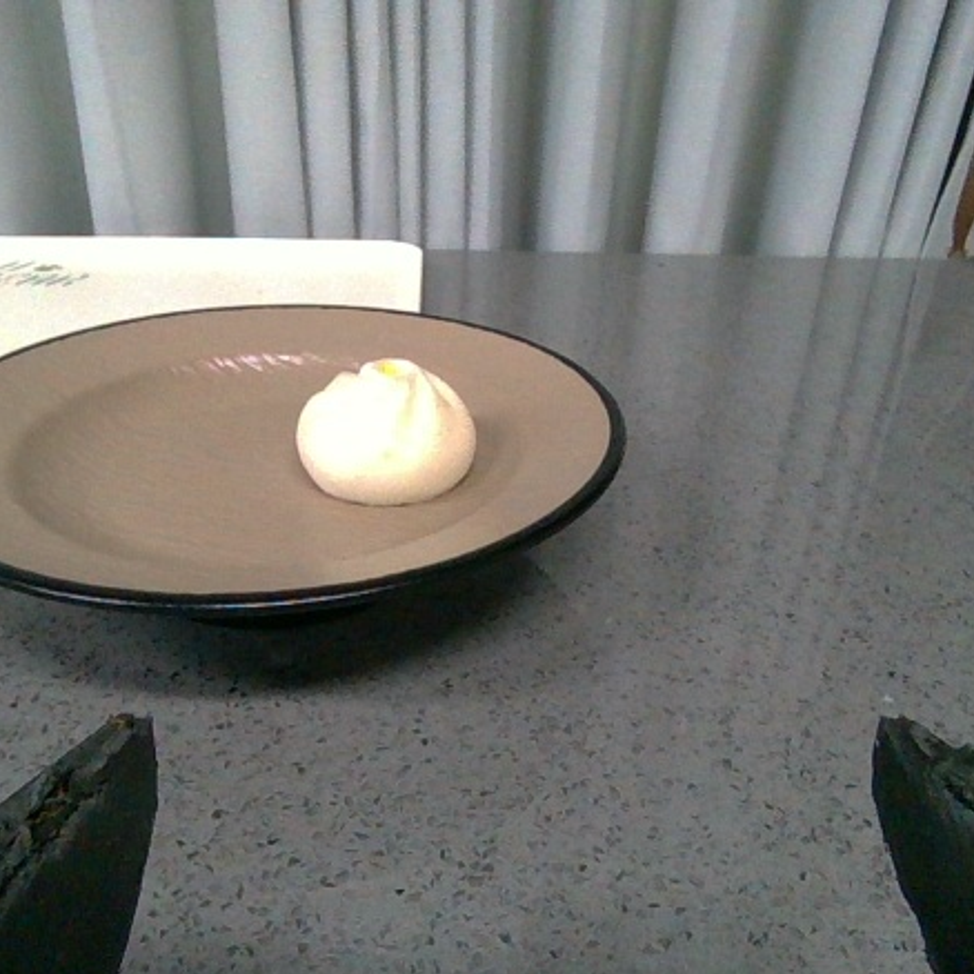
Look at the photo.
[INFO] straight-line distance the plate at (114, 465) to the off-white bun at (385, 434): 10 centimeters
[INFO] required jaw opening for the off-white bun: 6 centimeters
